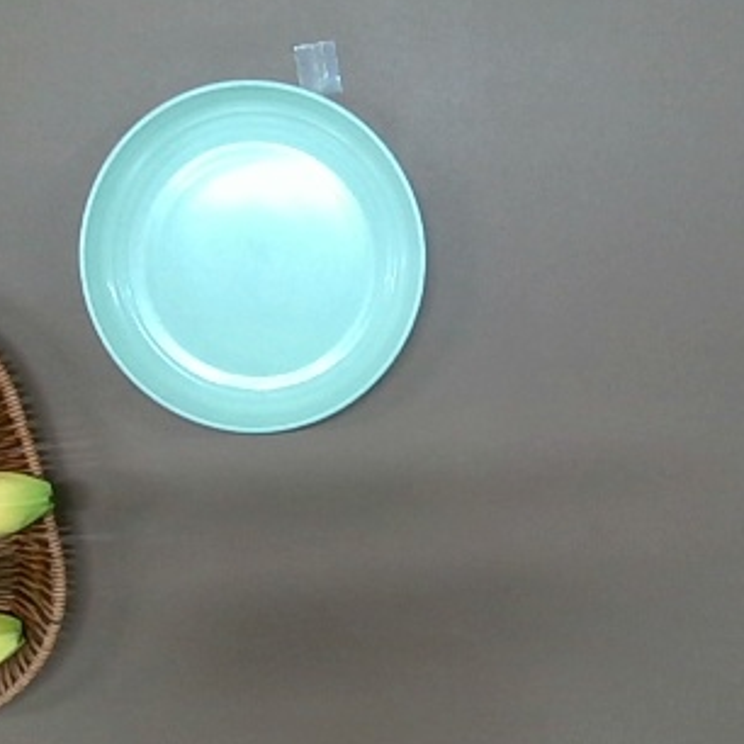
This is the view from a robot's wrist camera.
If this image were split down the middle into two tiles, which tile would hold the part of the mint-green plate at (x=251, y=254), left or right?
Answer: Left.
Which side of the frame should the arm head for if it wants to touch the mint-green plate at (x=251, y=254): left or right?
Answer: Left.
